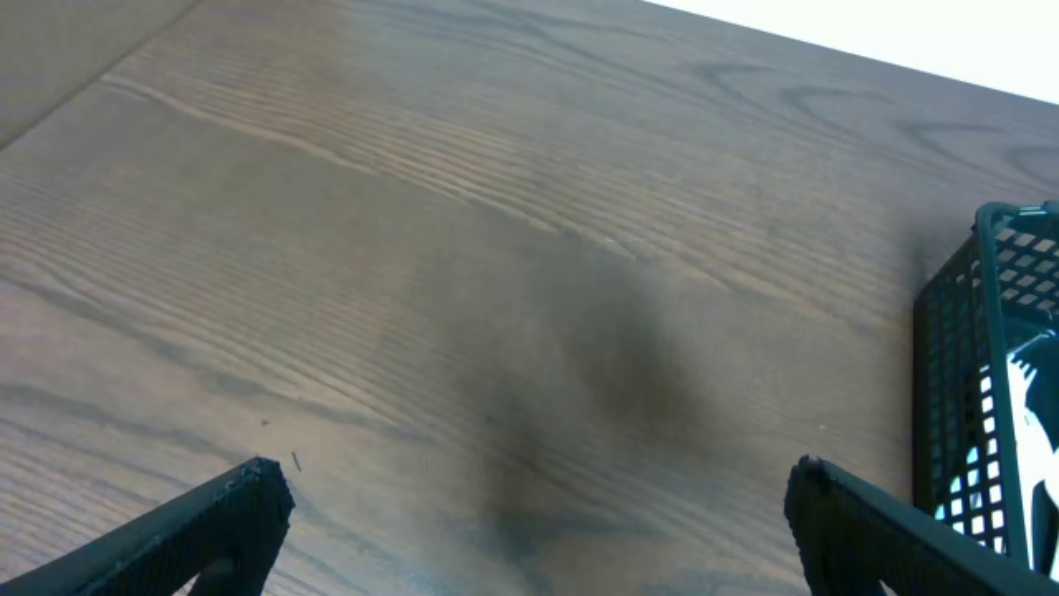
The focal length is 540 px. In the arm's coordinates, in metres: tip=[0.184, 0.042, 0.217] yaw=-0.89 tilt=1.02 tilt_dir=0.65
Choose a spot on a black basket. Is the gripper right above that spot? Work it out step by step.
Black basket: pixel (987, 303)
Spot straight below the gripper: (506, 588)
Offset right in the image ~ 0.272 m
Offset up in the image ~ 0.142 m
Image right, in the arm's axes = (cos(yaw), sin(yaw)) = (cos(-0.89), sin(-0.89)) = (0.629, -0.777)
Image up, in the arm's axes = (-sin(yaw), cos(yaw)) = (0.777, 0.629)
Move = offset right * image right + offset up * image up = 0.272 * (0.629, -0.777) + 0.142 * (0.777, 0.629) = (0.281, -0.122) m
Target = tip + move = (0.184, 0.042) + (0.281, -0.122) = (0.465, -0.080) m
Distance to move = sqrt(0.281**2 + (-0.122)**2) = 0.306 m
Lined up (within 0.02 m)? 0.306 >= 0.02, so no
